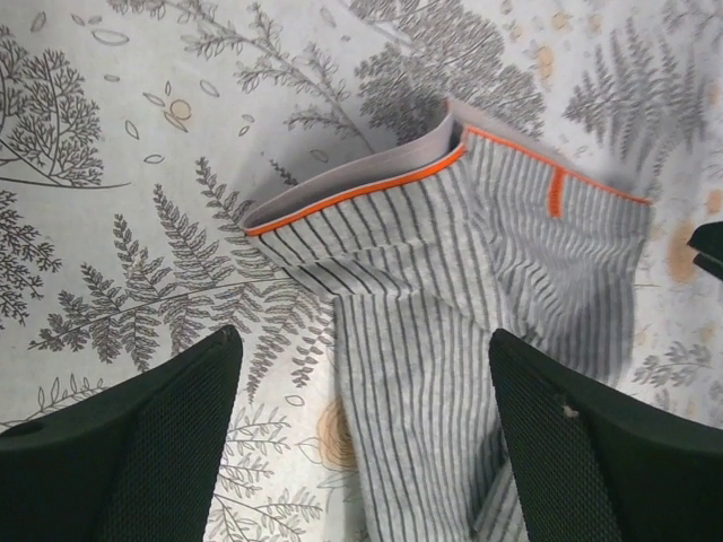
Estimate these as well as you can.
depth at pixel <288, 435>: 21.7 cm
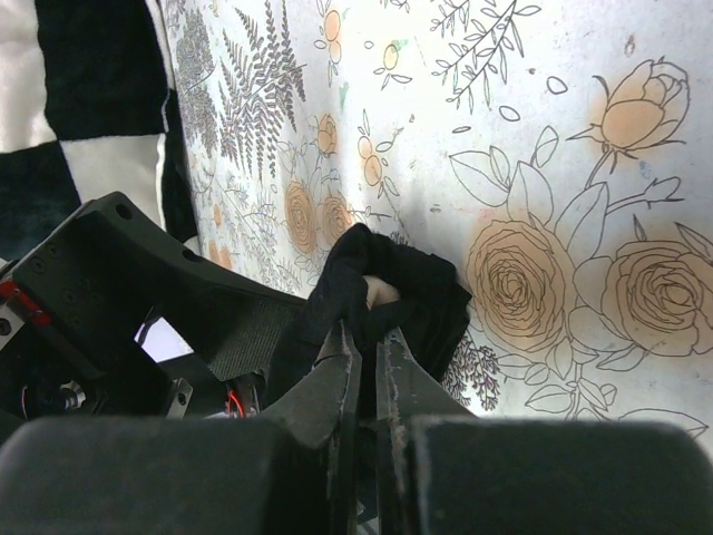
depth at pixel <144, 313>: 21.1 cm
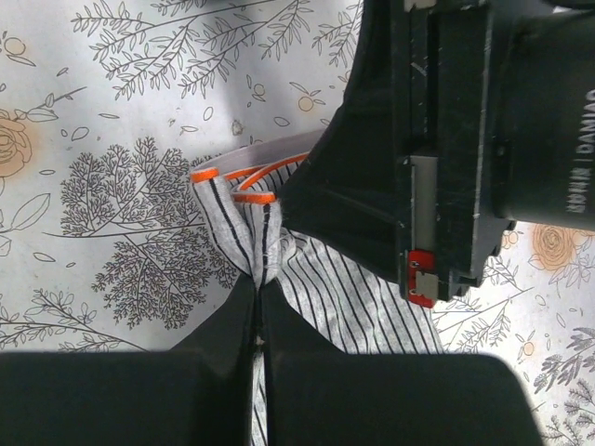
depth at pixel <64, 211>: 16.8 cm
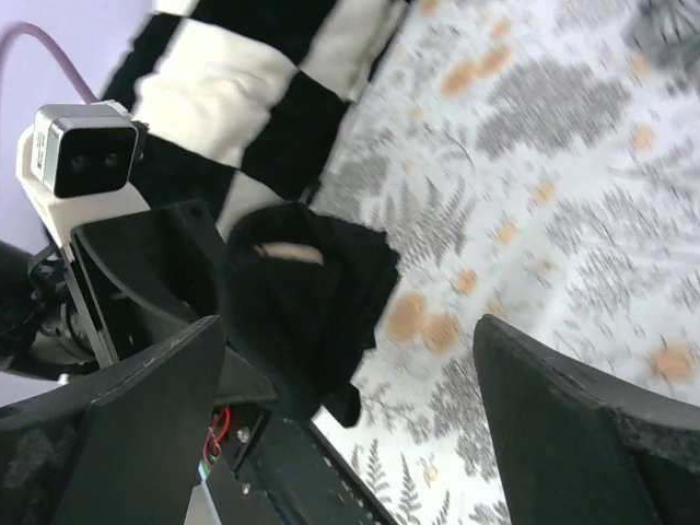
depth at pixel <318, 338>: 19.3 cm
